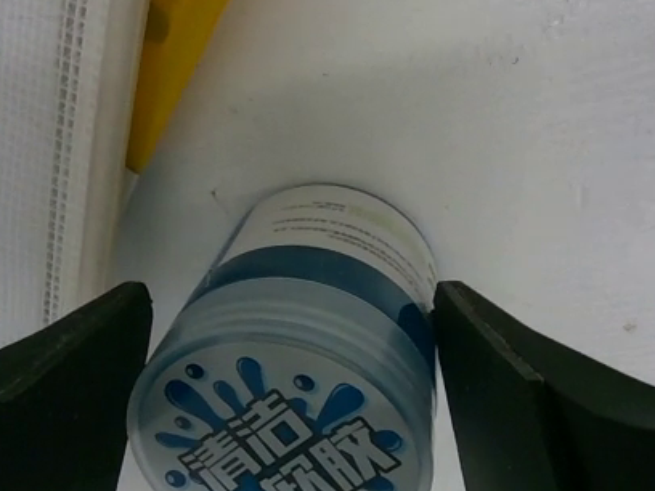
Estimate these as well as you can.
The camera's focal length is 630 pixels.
estimated depth of the point at (143, 117) ... 6.3 inches
depth to the point at (39, 257) ... 7.1 inches
the point at (414, 193) depth ... 6.8 inches
camera depth of the point at (323, 225) ... 6.0 inches
the point at (85, 159) z-depth ... 6.3 inches
the point at (641, 223) depth value ... 6.5 inches
the point at (652, 69) camera depth ... 5.8 inches
